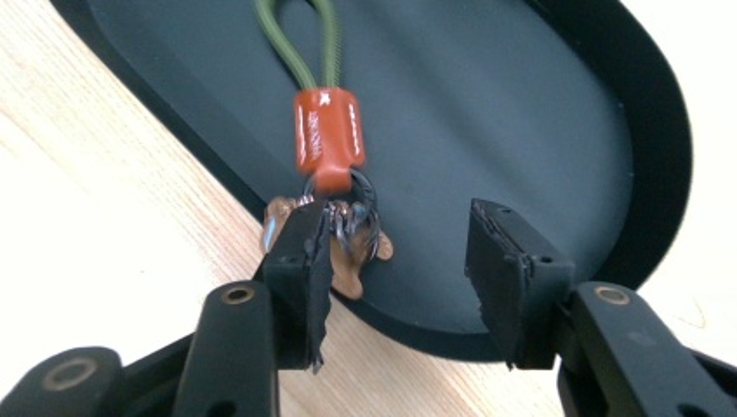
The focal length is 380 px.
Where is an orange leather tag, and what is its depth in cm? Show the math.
Pixel: (331, 152)
Edge pixels: (327, 87), (331, 193)
Size in the image = sqrt((331 - 327)^2 + (193 - 87)^2) = 106 px
Actual size: about 4.3 cm
Depth = focal length * actual size / size in the image = 380 * 4.3 / 106 = 15.4 cm
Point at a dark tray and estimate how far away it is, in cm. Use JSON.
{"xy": [518, 92], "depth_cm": 16.8}
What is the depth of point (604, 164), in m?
0.167
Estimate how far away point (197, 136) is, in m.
0.171
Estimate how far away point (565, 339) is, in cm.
7.0
